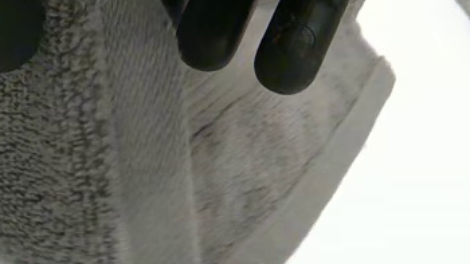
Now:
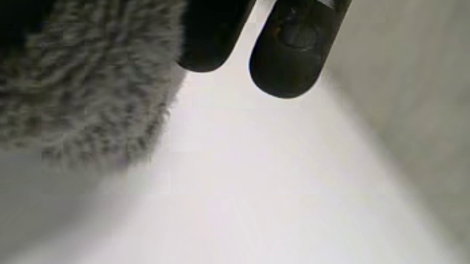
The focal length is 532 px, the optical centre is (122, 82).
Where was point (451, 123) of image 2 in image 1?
out of view
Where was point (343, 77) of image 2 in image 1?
out of view
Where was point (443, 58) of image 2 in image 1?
out of view
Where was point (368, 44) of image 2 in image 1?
out of view
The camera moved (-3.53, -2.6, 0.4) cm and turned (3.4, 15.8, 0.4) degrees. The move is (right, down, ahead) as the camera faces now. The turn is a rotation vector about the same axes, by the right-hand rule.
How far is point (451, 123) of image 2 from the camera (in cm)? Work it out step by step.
Same point in image 1: out of view, so can't triangulate
Depth ≈ 57.1 cm
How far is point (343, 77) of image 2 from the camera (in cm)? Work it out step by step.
Same point in image 1: out of view, so can't triangulate
Depth ≈ 61.8 cm
